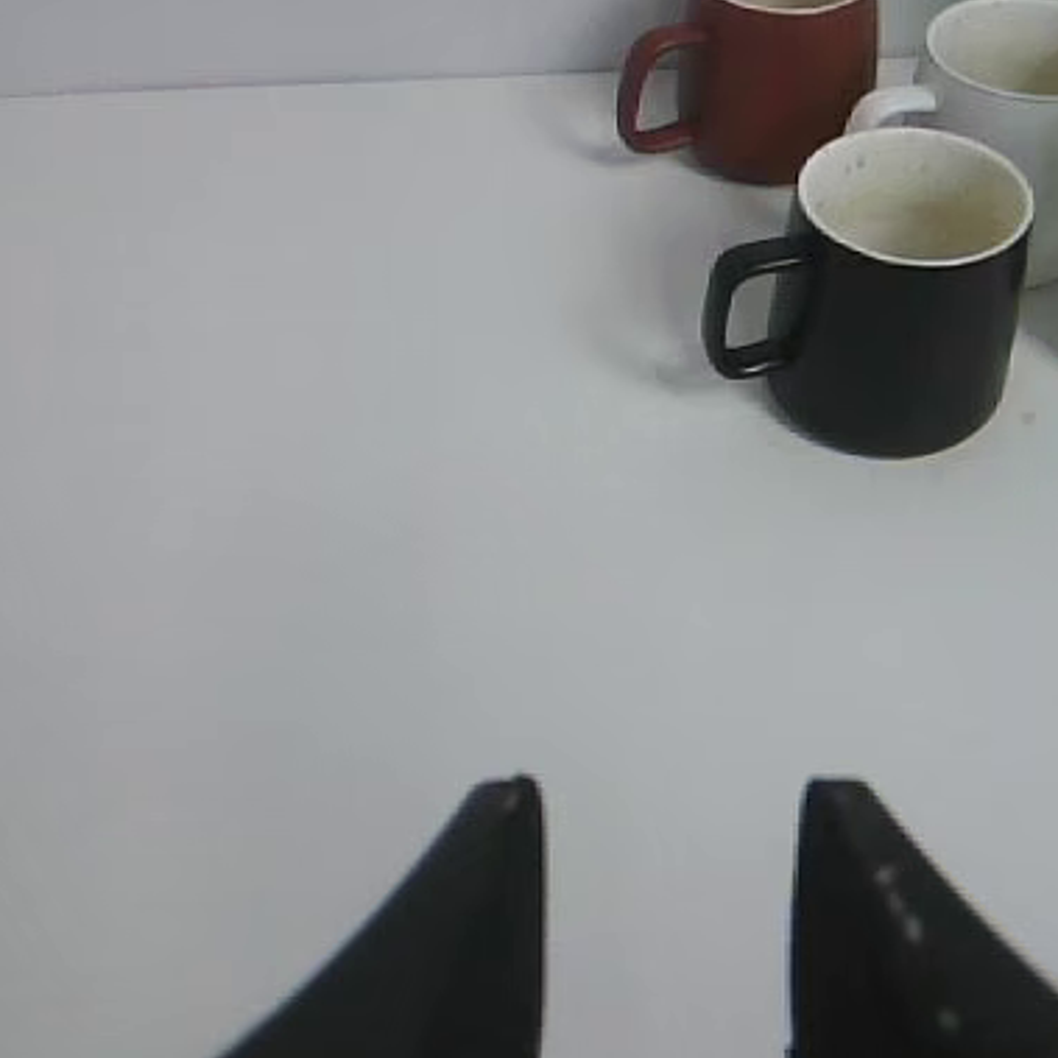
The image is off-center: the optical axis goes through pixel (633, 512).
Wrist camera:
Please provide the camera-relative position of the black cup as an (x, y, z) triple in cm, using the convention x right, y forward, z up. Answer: (8.5, 45.1, 7.1)
